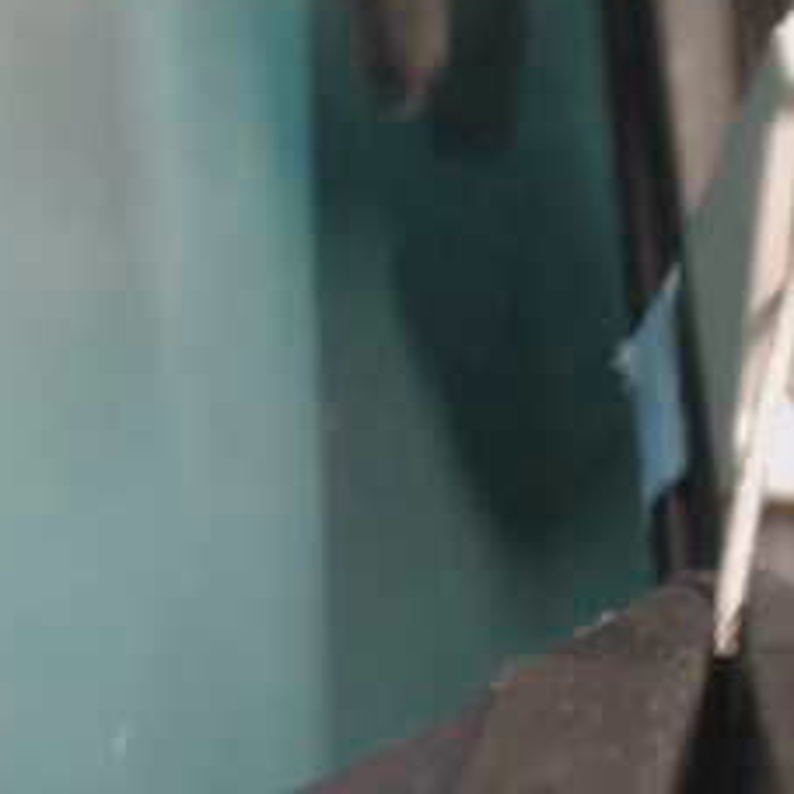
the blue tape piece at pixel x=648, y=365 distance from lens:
19.8 centimeters
